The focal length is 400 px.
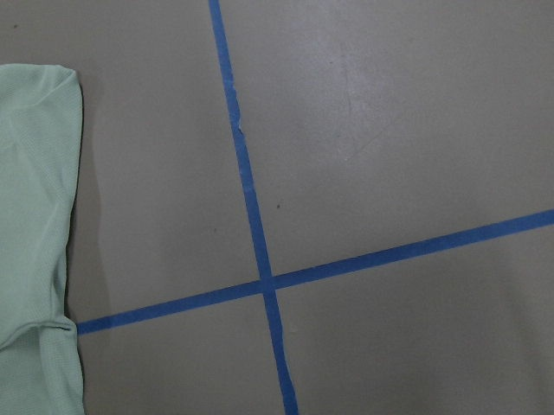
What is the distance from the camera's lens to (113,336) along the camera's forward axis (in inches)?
12.49

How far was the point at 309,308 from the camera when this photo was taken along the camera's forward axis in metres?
0.29

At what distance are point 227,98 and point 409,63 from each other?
0.15m

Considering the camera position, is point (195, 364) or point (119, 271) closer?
point (195, 364)

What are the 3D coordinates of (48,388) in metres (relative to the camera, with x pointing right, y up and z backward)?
(-0.182, -0.145, -0.315)

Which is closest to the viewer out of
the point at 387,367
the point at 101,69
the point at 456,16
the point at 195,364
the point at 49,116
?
the point at 387,367

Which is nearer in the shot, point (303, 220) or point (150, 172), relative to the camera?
point (303, 220)

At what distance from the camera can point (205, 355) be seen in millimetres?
300

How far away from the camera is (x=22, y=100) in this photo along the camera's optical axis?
39.0 centimetres

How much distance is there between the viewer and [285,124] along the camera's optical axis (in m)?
0.33

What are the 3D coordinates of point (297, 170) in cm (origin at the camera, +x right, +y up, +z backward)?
(1.5, 2.8, -32.0)

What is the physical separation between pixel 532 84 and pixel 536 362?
0.654 ft

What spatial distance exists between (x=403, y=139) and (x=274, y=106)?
0.11 m

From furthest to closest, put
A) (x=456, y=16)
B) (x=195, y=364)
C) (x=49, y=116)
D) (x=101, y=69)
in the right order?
(x=101, y=69)
(x=49, y=116)
(x=456, y=16)
(x=195, y=364)

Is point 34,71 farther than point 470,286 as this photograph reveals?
Yes

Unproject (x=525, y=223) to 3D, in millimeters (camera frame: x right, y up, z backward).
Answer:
(173, -12, -279)

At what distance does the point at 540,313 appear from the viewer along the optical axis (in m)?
0.27

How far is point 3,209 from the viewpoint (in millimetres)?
361

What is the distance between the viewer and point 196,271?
31.7 cm

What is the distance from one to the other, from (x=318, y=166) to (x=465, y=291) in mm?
139

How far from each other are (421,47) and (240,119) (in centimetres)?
15.9

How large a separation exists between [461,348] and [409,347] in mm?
34

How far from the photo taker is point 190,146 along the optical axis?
13.56 inches
